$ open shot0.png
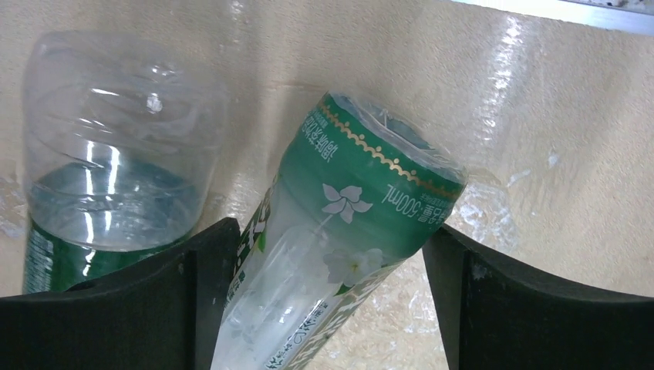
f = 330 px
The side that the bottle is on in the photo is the left.
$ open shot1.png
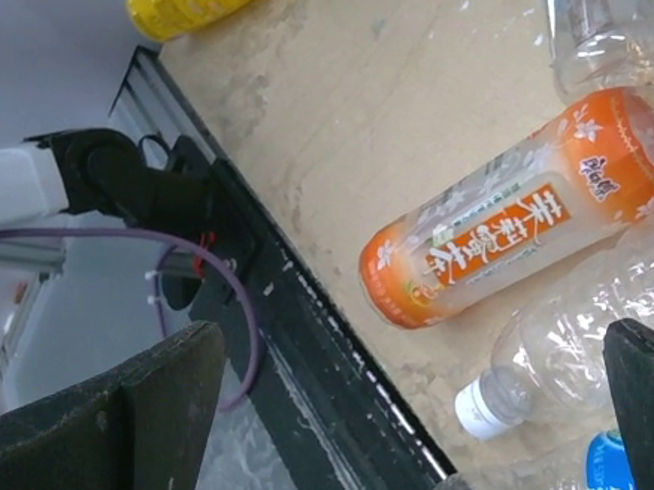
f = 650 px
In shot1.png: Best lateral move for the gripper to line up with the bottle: right.
